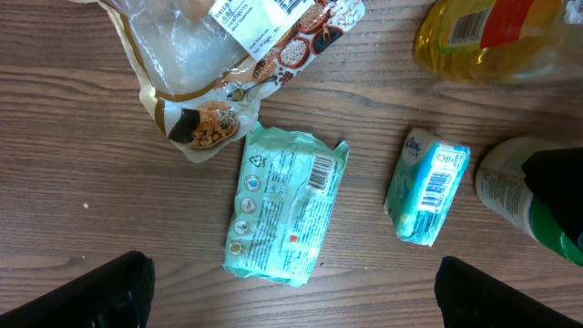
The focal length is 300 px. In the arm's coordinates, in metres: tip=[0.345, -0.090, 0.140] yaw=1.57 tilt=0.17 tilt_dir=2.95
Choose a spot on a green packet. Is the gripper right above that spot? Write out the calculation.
Green packet: pixel (292, 169)
Going straight down, the gripper lands at: (285, 161)
Gap right in the image ≈ 0.005 m
Gap up in the image ≈ -0.006 m
Image right, in the arm's axes = (cos(yaw), sin(yaw)) = (cos(1.57), sin(1.57)) = (0.001, 1.000)
Image up, in the arm's axes = (-sin(yaw), cos(yaw)) = (-1.000, 0.001)
Move = gap right · image right + gap up · image up = 0.005 · (0.001, 1.000) + (-0.006) · (-1.000, 0.001) = (0.006, 0.005) m
Target = tip + move = (0.345, -0.090) + (0.006, 0.005) = (0.351, -0.085) m
Length of the move = √(0.006² + 0.005²) = 0.008 m
Lined up (within 0.02 m)? 0.008 < 0.02, so yes
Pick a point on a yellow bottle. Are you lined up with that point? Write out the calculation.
Yellow bottle: pixel (503, 41)
Going straight down, the gripper lands at: (285, 161)
Gap right in the image ≈ 0.095 m
Gap up in the image ≈ 0.075 m
Image right, in the arm's axes = (cos(yaw), sin(yaw)) = (cos(1.57), sin(1.57)) = (0.001, 1.000)
Image up, in the arm's axes = (-sin(yaw), cos(yaw)) = (-1.000, 0.001)
Move = gap right · image right + gap up · image up = 0.095 · (0.001, 1.000) + 0.075 · (-1.000, 0.001) = (-0.075, 0.095) m
Target = tip + move = (0.345, -0.090) + (-0.075, 0.095) = (0.270, 0.005) m
Length of the move = √((-0.075)² + 0.095²) = 0.121 m
Lined up (within 0.02 m)? 0.121 ≥ 0.02, so no
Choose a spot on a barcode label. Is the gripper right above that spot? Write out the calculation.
Barcode label: pixel (322, 168)
Going straight down, the gripper lands at: (285, 161)
Gap right in the image ≈ 0.028 m
Gap up in the image ≈ -0.005 m
Image right, in the arm's axes = (cos(yaw), sin(yaw)) = (cos(1.57), sin(1.57)) = (0.001, 1.000)
Image up, in the arm's axes = (-sin(yaw), cos(yaw)) = (-1.000, 0.001)
Move = gap right · image right + gap up · image up = 0.028 · (0.001, 1.000) + (-0.005) · (-1.000, 0.001) = (0.005, 0.028) m
Target = tip + move = (0.345, -0.090) + (0.005, 0.028) = (0.350, -0.062) m
Length of the move = √(0.005² + 0.028²) = 0.028 m
Lined up (within 0.02 m)? 0.028 ≥ 0.02, so no
